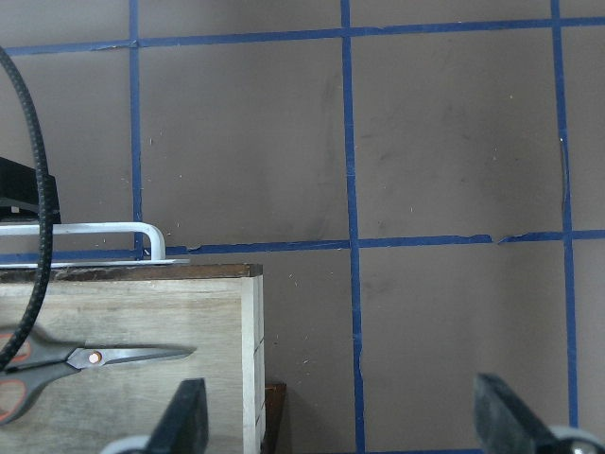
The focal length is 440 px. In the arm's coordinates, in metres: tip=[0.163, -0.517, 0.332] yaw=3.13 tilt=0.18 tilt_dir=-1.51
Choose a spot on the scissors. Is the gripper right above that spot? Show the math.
Scissors: at (44, 359)
Going straight down, the gripper lands at: (322, 301)
Gap right in the picture: about -0.235 m
Gap up in the picture: about -0.032 m
Picture right, in the arm's axes = (cos(yaw), sin(yaw)) = (cos(3.13), sin(3.13)) = (-1.000, 0.012)
Picture up, in the arm's axes = (-sin(yaw), cos(yaw)) = (-0.012, -1.000)
Move = gap right * picture right + gap up * picture up = -0.235 * (-1.000, 0.012) + (-0.032) * (-0.012, -1.000) = (0.235, 0.029) m
Goal = tip + move = (0.163, -0.517) + (0.235, 0.029) = (0.398, -0.488) m
Length of the move = sqrt(0.235^2 + 0.029^2) = 0.237 m
Lined up (within 0.02 m)? 0.237 >= 0.02, so no
